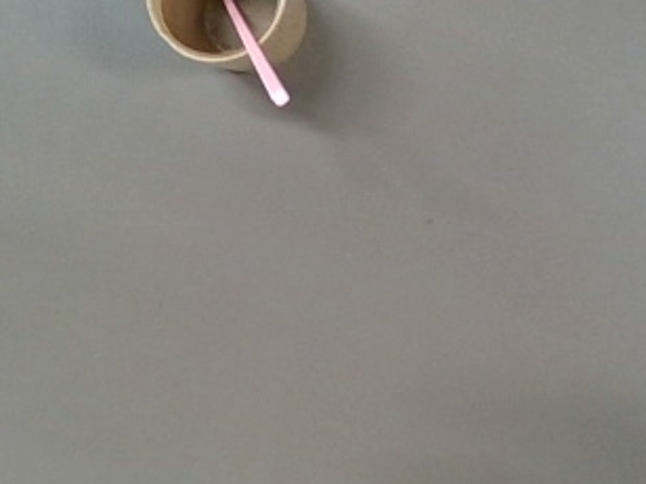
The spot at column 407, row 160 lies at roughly 59.3 cm from the camera.
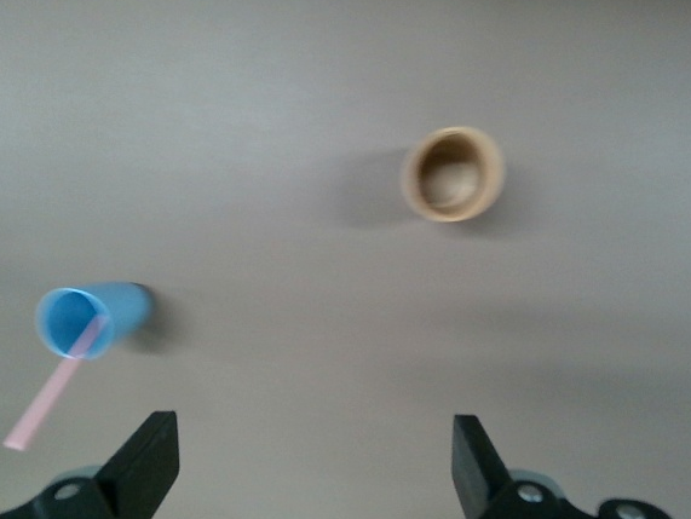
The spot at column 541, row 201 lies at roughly 52.2 cm from the camera.
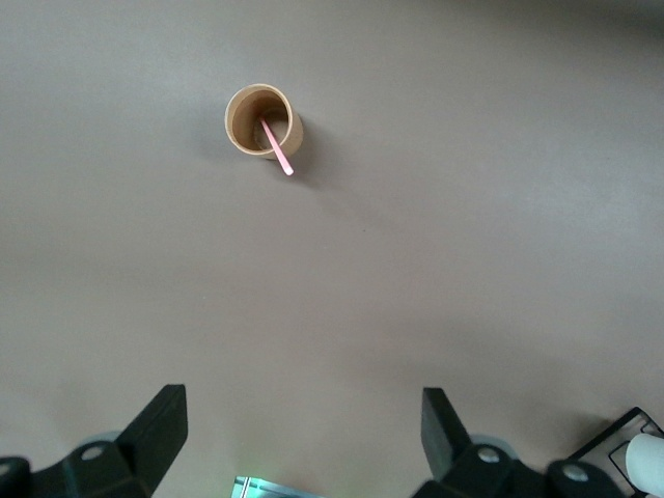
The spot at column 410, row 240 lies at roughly 61.5 cm from the camera.
